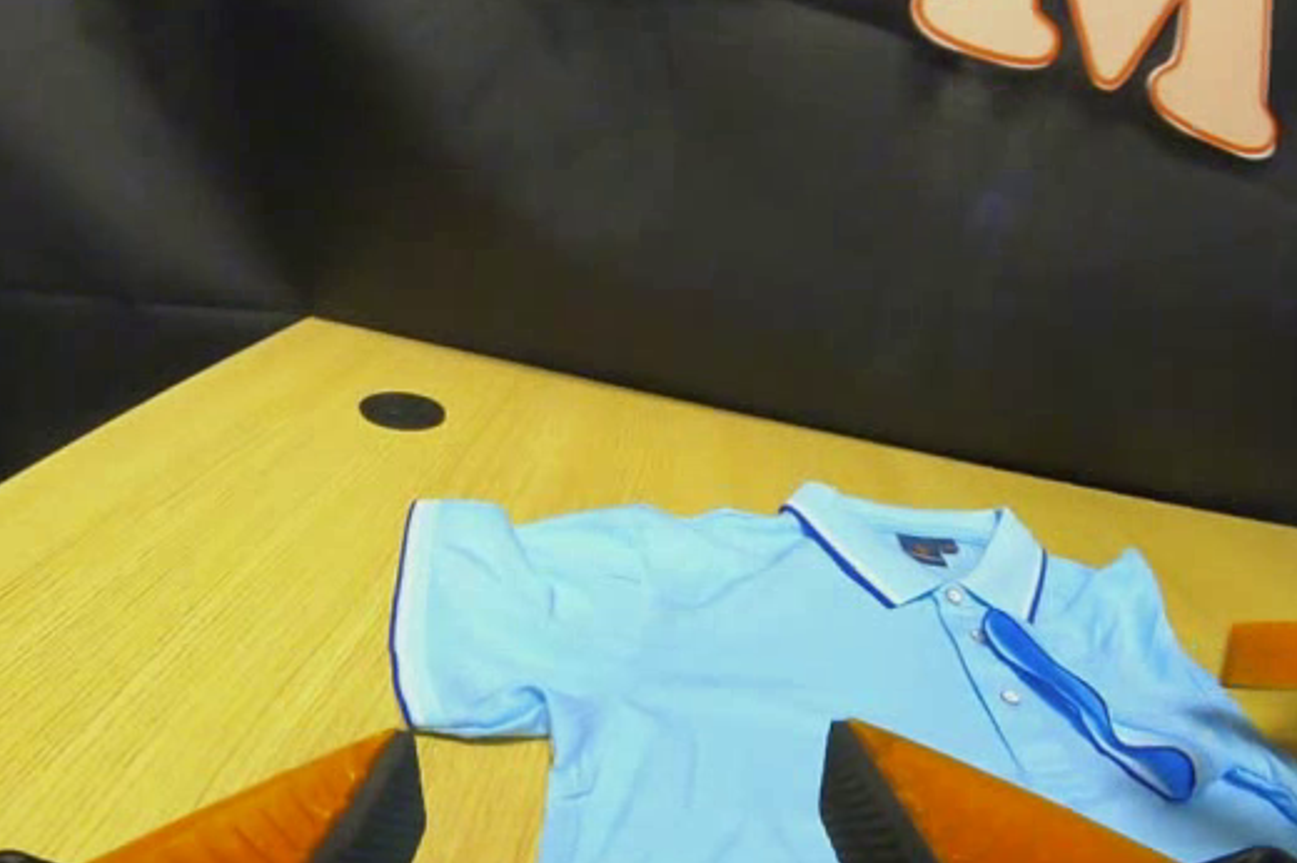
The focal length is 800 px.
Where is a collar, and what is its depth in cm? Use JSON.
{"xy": [849, 522], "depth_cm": 41.8}
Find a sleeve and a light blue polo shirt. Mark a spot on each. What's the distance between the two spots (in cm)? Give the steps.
Sleeve: pixel (517, 604), depth ≈ 29.7 cm
Light blue polo shirt: pixel (662, 642), depth ≈ 29.3 cm
Offset across the image ≈ 5.8 cm
Depth offset = 29.7 − 29.3 = 0.4 cm
Total distance = √(offset across the image² + depth offset²) = √(5.8² + 0.4²) = 5.8 cm
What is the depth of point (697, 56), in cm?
47.4
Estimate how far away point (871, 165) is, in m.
0.491
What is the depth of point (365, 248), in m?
0.550
